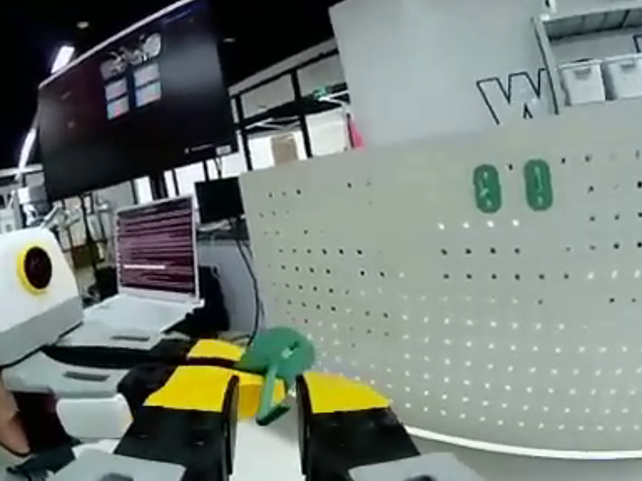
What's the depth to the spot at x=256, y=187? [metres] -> Close to 0.488 m.
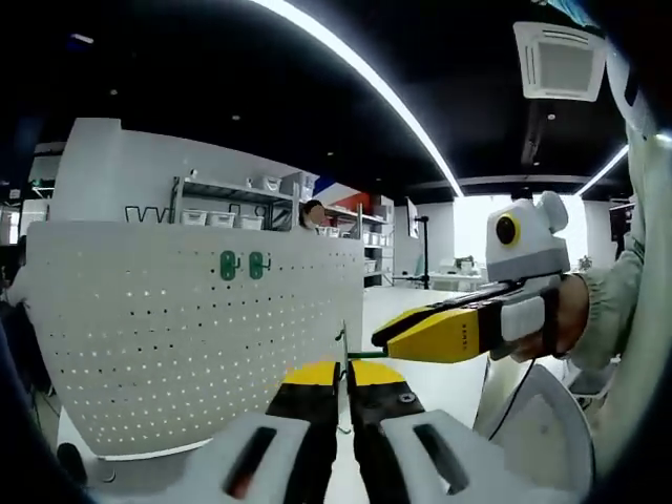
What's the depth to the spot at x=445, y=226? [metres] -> Close to 5.397 m.
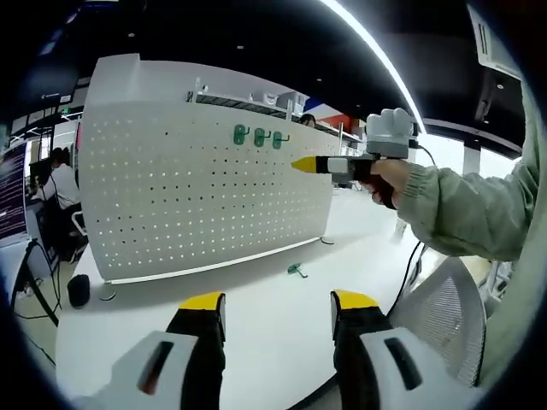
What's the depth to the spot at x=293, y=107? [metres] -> Close to 2.718 m.
